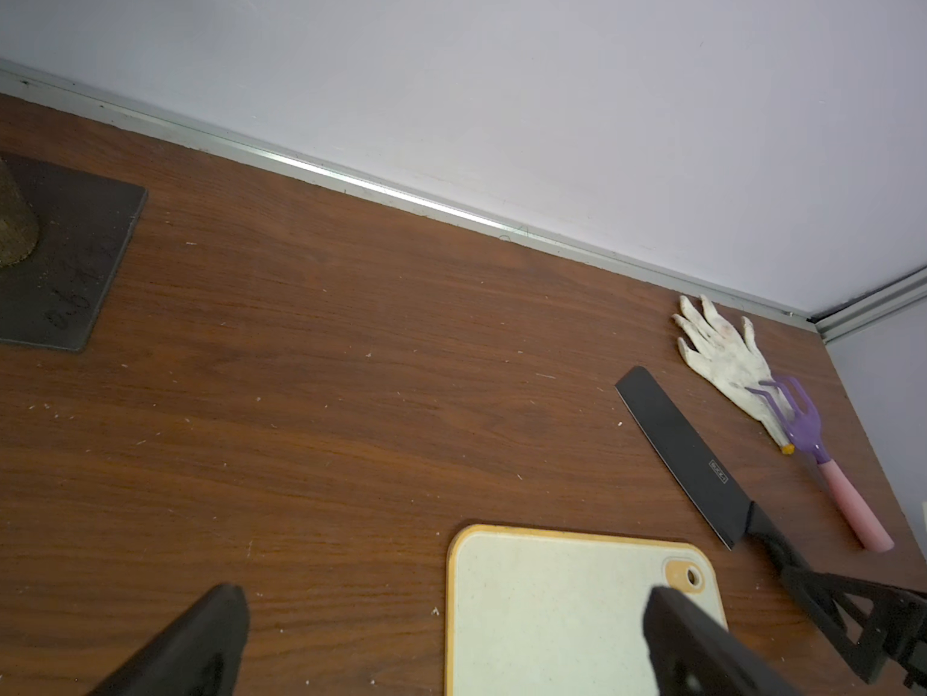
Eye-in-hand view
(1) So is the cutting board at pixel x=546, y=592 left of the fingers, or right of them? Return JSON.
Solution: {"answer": "right"}
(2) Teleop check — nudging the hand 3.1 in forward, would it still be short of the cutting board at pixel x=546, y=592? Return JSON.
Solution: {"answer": true}
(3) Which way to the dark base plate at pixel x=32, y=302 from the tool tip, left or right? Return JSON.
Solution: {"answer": "left"}
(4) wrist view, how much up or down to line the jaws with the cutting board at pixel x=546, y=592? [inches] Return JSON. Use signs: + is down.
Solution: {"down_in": 7.6}
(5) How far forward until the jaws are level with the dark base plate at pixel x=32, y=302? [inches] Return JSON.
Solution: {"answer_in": 7.8}
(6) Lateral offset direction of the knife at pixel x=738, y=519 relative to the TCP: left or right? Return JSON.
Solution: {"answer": "right"}
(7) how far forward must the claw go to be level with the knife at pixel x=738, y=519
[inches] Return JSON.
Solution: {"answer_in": 9.2}
